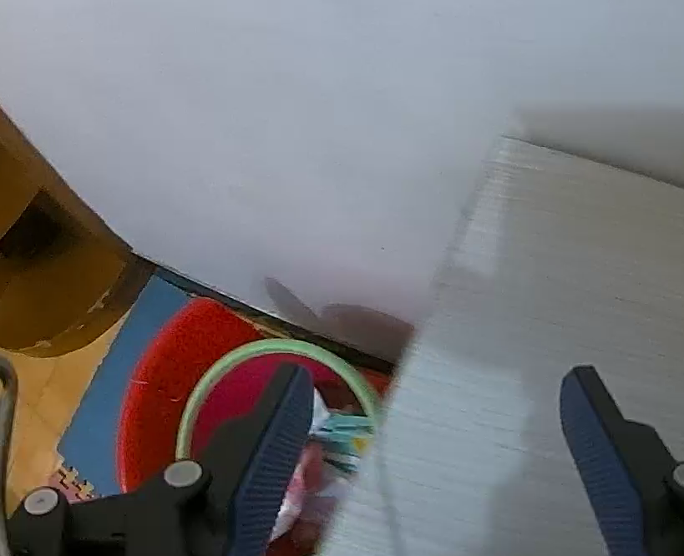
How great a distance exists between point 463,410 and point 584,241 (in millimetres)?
105

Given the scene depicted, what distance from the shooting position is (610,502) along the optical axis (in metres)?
0.072

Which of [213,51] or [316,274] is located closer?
[213,51]

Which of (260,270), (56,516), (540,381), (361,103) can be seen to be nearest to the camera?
(56,516)

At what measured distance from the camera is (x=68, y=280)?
113.1 cm

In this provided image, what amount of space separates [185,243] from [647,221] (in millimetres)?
730

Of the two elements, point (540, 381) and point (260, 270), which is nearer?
point (540, 381)

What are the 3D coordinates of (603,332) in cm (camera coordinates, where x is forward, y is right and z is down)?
(21.4, 12.0, 2.7)

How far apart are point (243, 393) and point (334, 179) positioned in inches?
11.32

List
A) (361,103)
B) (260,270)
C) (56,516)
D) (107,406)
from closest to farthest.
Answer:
(56,516) → (361,103) → (260,270) → (107,406)

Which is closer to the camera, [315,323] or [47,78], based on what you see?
[47,78]

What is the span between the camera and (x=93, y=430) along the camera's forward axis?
1071mm

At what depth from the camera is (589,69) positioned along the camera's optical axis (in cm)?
21.1

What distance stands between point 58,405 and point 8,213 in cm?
53.9

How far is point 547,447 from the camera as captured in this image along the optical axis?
198 millimetres

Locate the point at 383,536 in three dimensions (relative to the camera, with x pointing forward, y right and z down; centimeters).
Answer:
(19.7, 1.3, 11.0)

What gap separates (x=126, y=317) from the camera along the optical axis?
118.0cm

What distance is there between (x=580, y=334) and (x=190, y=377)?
0.499 metres

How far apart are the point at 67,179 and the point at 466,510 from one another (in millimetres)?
926

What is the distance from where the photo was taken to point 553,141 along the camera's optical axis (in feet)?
0.875

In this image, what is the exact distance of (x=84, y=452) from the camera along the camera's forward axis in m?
1.054

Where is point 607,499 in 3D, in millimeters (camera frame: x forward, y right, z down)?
(74, 44, 40)

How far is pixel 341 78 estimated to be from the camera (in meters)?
0.303
